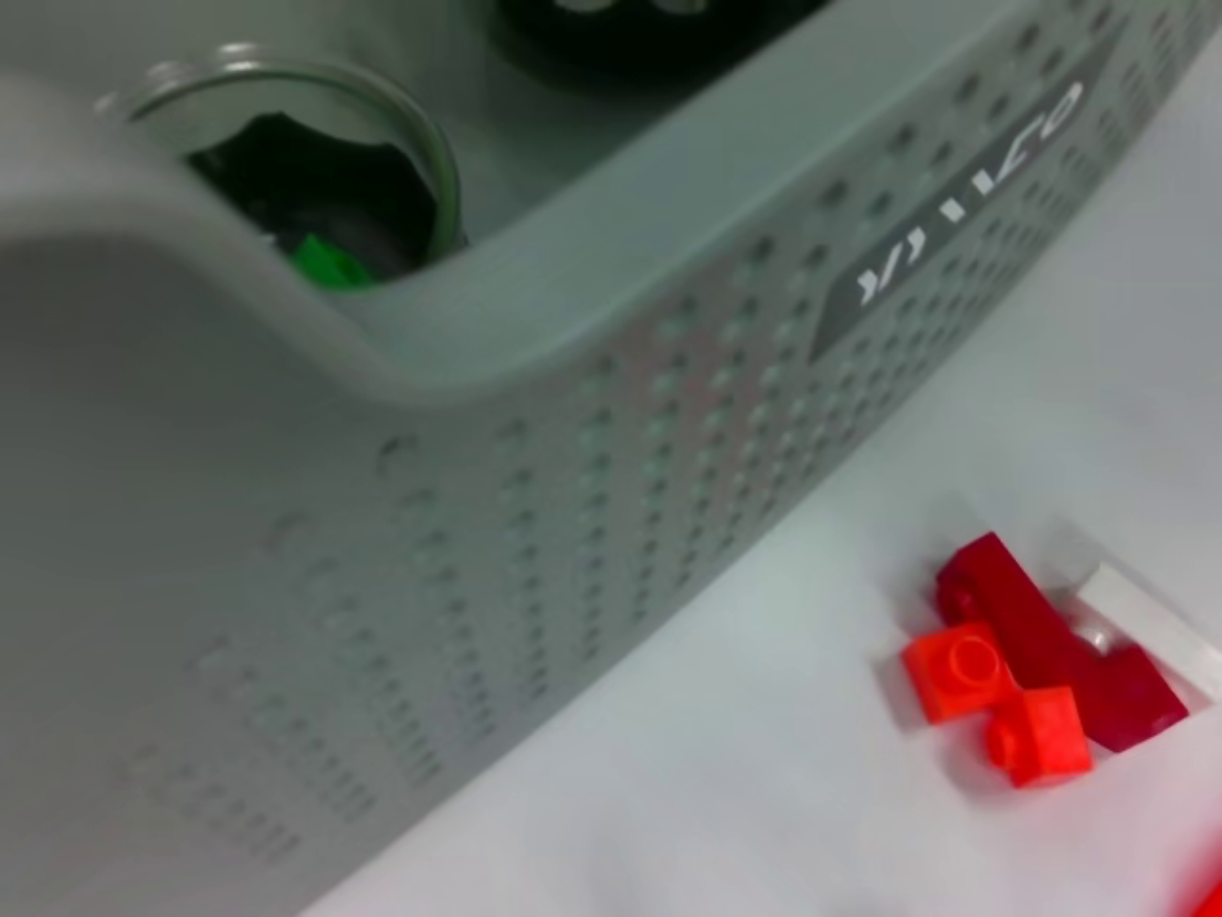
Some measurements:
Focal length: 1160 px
I'm curious how wide the red block at (961,677) is. (Unit: mm) No need to be exact.
17 millimetres

What's the camera's distance to the red block at (961,677), in mm? No need to be exact.
215 millimetres

